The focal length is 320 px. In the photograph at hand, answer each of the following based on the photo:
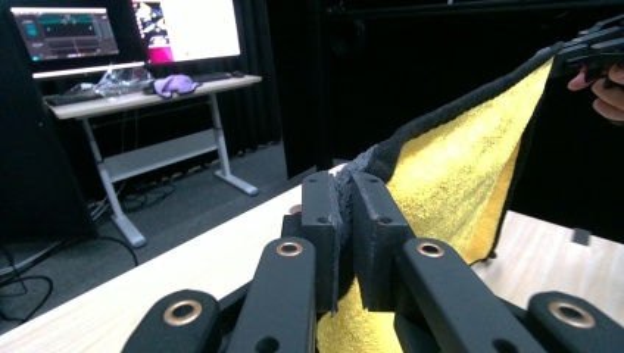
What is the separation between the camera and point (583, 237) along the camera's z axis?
0.527m

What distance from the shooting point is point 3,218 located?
1.525 meters

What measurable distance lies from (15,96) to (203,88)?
0.747m

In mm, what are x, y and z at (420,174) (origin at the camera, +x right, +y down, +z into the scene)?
(51, -1, 150)

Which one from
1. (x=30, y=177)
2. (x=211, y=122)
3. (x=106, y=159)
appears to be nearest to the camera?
(x=30, y=177)

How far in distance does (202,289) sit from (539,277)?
0.491 m

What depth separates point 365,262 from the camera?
82 mm

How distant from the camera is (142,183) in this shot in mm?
2387

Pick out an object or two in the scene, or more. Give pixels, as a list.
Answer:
- cloth (471, 169)

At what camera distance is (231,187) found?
2317 mm

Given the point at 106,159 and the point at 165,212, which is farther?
the point at 165,212

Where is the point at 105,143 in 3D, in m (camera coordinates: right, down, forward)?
(-1.316, -0.213, 2.018)

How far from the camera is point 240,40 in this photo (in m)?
2.623

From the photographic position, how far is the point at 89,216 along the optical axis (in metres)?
1.560

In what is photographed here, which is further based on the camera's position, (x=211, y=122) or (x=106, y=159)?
(x=211, y=122)

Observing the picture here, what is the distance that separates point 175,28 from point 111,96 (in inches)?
33.56

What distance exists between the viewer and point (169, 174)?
2.506m

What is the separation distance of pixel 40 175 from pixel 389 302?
72.54 inches
